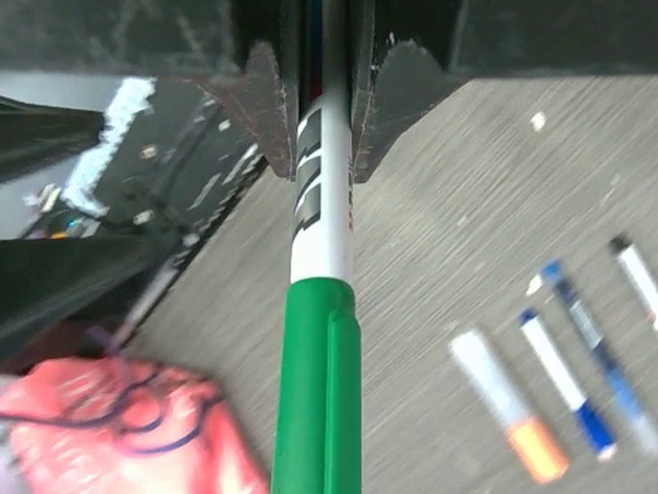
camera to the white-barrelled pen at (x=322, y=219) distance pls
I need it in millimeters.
It's 92 mm away.
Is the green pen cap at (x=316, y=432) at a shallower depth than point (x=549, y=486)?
yes
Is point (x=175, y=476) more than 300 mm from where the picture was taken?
yes
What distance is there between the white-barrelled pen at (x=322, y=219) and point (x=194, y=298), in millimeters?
I get 407 mm.
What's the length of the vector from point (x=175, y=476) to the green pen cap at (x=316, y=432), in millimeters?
That's roughly 433 mm.
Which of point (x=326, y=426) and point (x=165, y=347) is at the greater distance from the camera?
Point (x=165, y=347), I'd say.
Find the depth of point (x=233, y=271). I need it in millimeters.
457 mm or so.
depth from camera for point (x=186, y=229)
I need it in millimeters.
Close to 460 mm.
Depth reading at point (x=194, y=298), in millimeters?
It's about 480 mm away.
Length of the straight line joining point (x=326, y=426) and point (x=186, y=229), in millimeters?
403 mm
